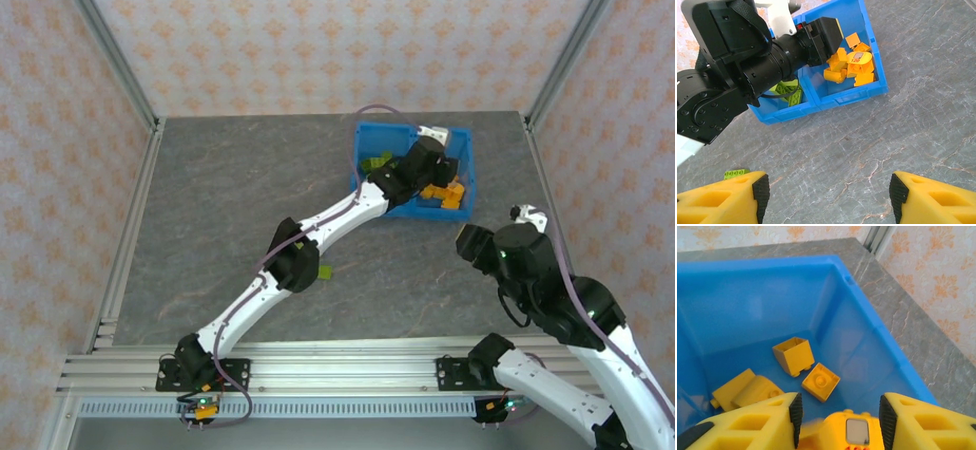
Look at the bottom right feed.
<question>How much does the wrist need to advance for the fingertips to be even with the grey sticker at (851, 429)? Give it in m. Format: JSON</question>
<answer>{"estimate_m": 0.039}</answer>
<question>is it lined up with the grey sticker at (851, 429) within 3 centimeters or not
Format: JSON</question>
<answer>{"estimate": false}</answer>
